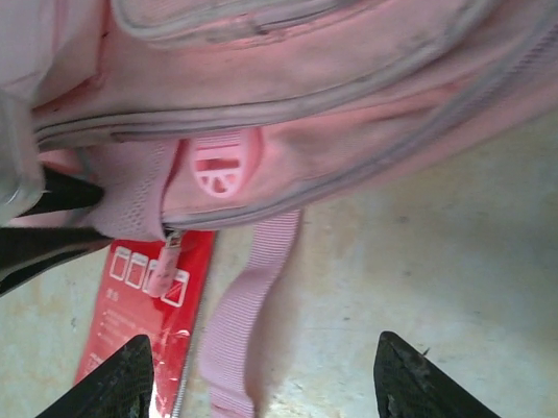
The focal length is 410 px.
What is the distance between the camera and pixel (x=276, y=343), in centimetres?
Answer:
Roughly 18 cm.
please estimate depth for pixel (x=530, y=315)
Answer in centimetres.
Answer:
Roughly 13 cm.
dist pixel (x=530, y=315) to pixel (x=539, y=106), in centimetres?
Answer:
Roughly 7 cm.
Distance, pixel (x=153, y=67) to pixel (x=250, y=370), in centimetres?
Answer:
Roughly 14 cm.
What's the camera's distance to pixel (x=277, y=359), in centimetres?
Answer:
Roughly 18 cm.
